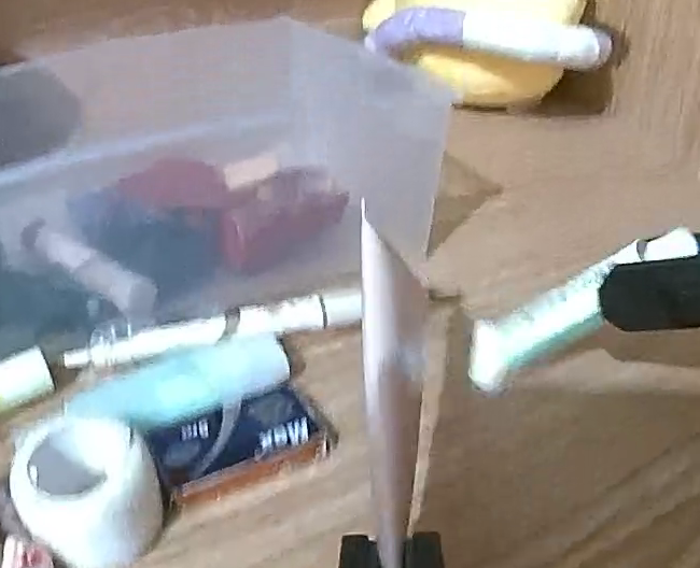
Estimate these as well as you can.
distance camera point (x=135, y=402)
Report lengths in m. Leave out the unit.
0.190
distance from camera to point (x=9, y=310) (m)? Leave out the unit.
0.200
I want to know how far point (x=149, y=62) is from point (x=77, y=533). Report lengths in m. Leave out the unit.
0.259
